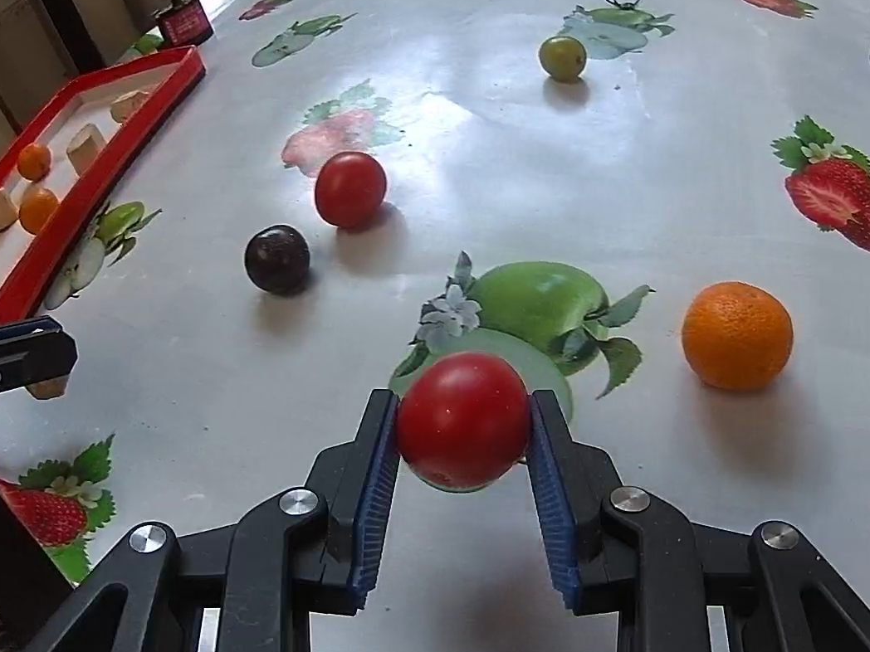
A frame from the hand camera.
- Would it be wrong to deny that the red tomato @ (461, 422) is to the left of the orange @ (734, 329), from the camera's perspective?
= yes
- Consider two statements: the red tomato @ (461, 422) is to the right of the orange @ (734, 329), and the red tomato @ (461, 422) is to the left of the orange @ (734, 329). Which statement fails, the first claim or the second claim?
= the first claim
